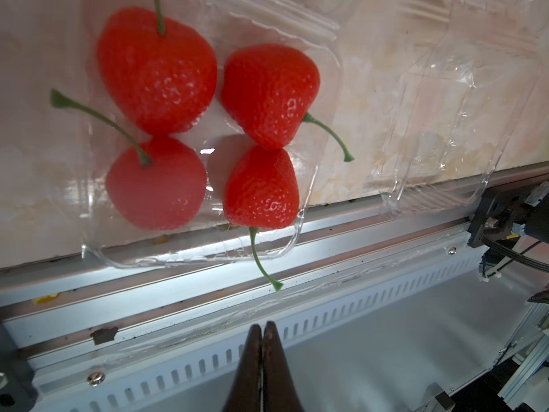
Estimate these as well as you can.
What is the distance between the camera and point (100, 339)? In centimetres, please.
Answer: roughly 14.0 centimetres
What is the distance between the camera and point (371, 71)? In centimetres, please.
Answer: roughly 14.3 centimetres
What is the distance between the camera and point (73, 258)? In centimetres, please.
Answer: roughly 11.3 centimetres
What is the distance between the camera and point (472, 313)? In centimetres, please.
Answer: roughly 42.0 centimetres
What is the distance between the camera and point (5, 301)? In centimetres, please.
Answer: roughly 10.8 centimetres
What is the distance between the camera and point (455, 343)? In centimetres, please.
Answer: roughly 45.0 centimetres
